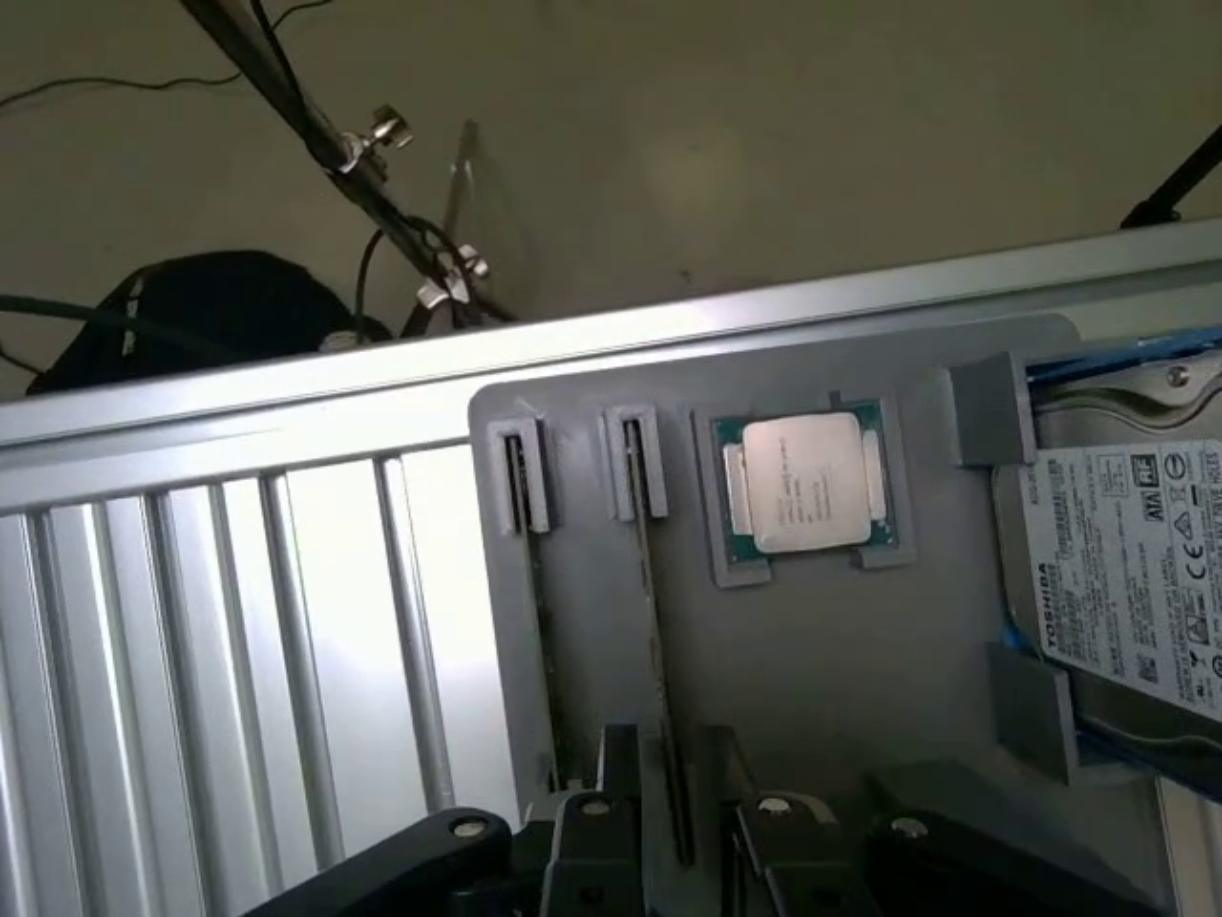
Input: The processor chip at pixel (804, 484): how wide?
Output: 3.9 centimetres
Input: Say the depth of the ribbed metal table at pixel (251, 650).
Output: 25.3 centimetres
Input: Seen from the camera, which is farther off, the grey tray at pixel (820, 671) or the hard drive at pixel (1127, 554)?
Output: the grey tray
